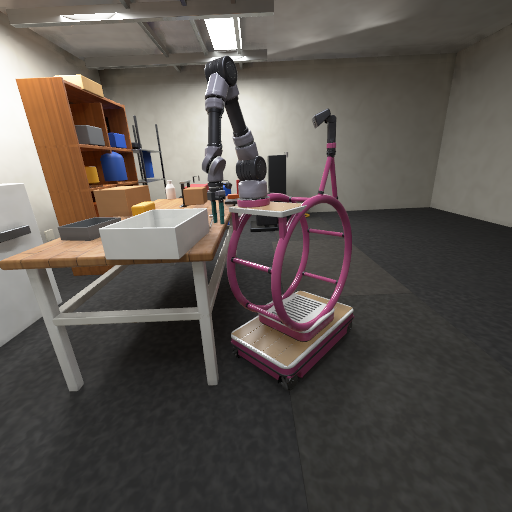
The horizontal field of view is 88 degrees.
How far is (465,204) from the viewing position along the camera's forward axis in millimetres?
5465

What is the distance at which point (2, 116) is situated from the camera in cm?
336.5

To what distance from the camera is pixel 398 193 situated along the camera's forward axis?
6.455m

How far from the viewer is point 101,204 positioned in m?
2.200

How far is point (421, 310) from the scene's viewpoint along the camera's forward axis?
7.194ft

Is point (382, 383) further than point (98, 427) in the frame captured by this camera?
Yes

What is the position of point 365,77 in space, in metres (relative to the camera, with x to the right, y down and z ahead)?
(2.332, -3.802, 5.639)

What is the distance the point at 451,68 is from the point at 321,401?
7.376 m

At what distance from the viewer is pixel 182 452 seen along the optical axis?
3.949ft

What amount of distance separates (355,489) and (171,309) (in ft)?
3.673

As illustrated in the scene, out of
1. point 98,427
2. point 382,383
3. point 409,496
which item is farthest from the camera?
point 382,383

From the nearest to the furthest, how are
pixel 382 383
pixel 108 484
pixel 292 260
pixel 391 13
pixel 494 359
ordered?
pixel 108 484
pixel 382 383
pixel 494 359
pixel 292 260
pixel 391 13

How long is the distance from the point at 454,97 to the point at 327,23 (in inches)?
137.46

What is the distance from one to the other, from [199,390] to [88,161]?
3.346 m

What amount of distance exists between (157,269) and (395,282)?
2.759 m

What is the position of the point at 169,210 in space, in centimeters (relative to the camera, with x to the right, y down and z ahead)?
(-50.9, -26.8, 155.9)

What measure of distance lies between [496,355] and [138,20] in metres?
4.984

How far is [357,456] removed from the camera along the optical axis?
1142 mm

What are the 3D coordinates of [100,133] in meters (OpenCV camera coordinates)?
(-1.868, -1.472, 3.180)

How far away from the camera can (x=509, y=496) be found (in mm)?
987

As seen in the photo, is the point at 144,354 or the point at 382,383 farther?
the point at 144,354

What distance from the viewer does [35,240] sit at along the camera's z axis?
7.690ft

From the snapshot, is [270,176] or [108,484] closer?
[108,484]
